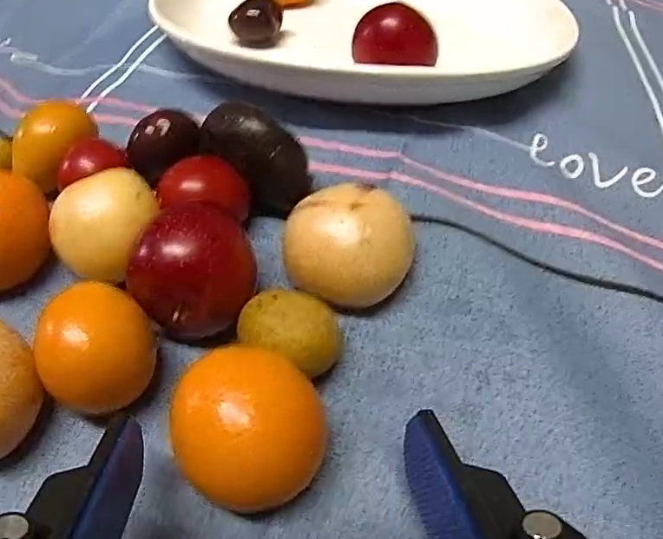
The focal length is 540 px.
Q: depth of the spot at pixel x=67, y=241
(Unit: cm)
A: 15.7 centimetres.
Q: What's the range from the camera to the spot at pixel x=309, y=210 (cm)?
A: 16.1 centimetres.
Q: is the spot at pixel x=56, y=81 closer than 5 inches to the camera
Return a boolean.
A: False
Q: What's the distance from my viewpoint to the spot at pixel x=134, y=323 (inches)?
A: 5.2 inches.
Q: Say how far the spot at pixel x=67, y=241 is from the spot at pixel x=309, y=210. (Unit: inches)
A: 3.1 inches.
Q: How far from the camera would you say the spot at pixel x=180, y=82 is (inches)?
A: 10.4 inches.
